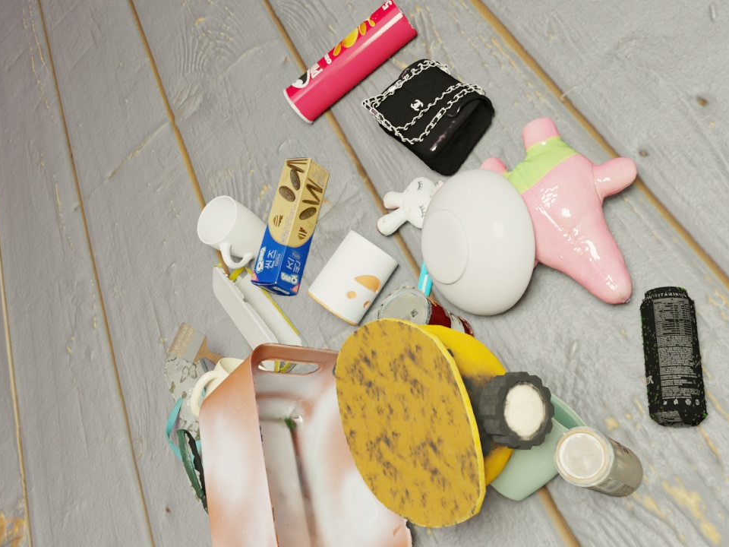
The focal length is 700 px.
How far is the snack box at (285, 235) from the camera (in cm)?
106.0
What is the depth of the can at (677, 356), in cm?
70.7
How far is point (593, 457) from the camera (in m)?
0.645
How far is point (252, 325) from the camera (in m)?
1.013
